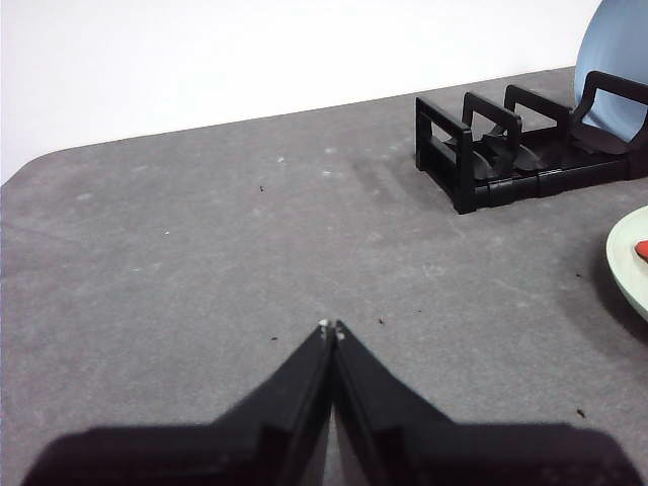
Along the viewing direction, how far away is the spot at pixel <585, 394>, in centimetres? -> 24.5 cm
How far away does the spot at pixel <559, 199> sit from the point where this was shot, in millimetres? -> 420 mm
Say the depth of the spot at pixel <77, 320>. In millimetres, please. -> 345 mm
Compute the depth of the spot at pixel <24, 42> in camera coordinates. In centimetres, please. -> 63.1 cm
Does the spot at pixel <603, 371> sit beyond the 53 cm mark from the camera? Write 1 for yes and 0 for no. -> 0
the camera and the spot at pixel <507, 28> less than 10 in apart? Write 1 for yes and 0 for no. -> 0
